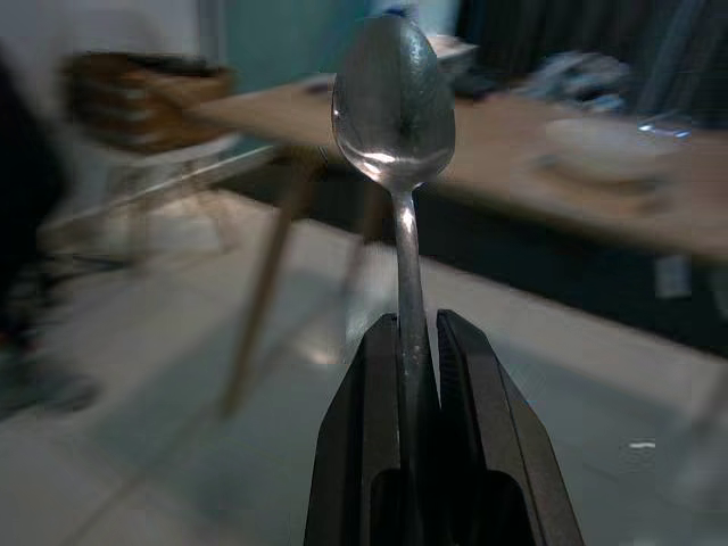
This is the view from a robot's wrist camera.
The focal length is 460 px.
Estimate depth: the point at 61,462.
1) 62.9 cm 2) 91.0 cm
2
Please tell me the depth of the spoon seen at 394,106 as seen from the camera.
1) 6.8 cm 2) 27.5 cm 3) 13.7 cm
3
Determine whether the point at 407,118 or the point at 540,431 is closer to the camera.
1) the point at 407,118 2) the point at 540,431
2
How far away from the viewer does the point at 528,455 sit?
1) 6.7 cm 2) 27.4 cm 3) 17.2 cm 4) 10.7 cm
1
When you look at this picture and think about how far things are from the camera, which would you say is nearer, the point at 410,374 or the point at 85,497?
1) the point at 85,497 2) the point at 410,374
2
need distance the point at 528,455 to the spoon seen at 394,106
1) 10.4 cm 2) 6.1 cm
1
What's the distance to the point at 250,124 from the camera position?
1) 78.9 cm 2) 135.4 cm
1
